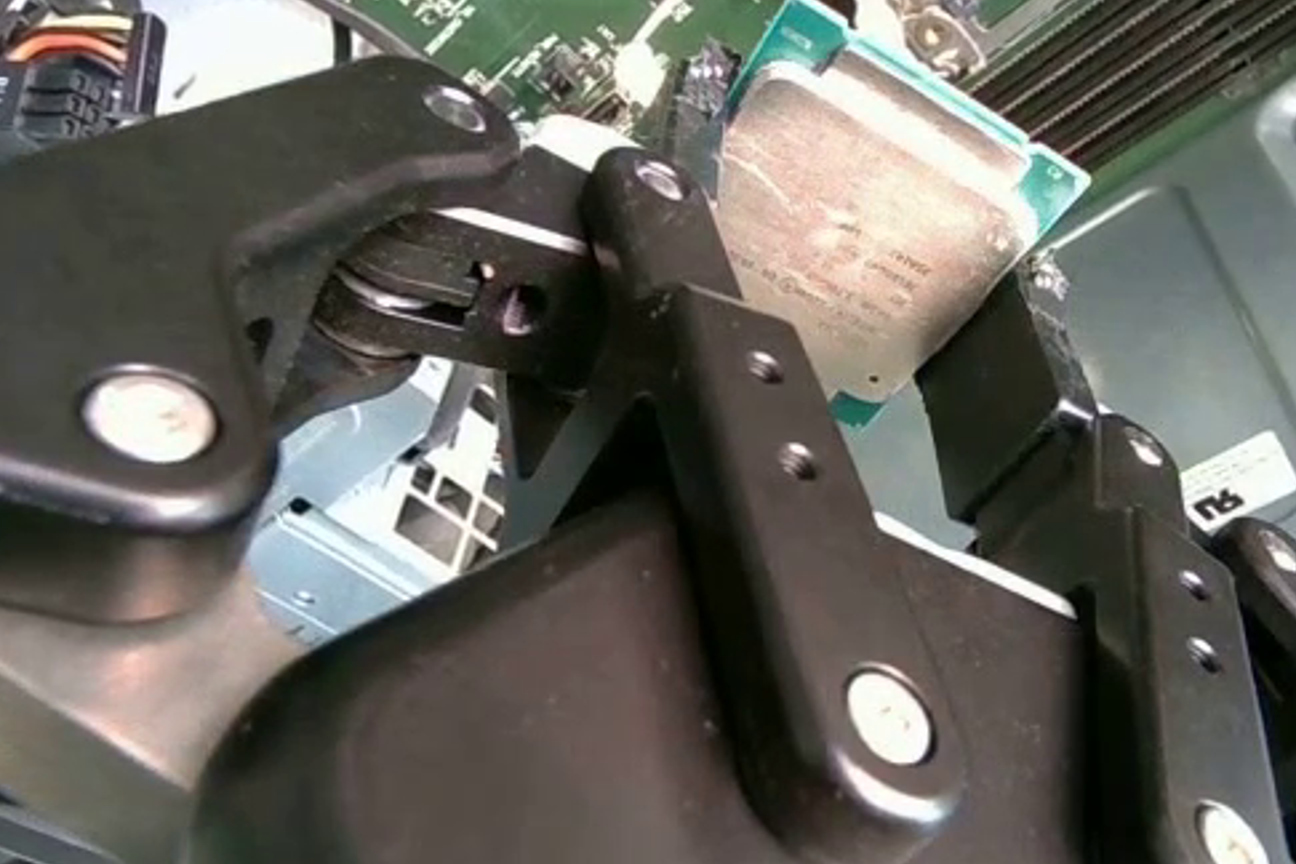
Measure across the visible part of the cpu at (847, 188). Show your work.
Real size ≈ 4.6 cm
Opposite edges: (734, 84), (975, 306)
Size in pixels = √((975 − 734)² + (306 − 84)²) = 328 px
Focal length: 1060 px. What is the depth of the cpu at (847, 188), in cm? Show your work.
Distance = focal length × real size / size in pixels = 1060 × 4.6 / 328 = 14.9 cm
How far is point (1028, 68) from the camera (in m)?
0.255
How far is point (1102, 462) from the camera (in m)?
0.123
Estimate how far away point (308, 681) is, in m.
0.063
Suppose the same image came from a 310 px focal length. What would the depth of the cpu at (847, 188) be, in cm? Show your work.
Distance = focal length × real size / size in pixels = 310 × 4.6 / 328 = 4.3 cm
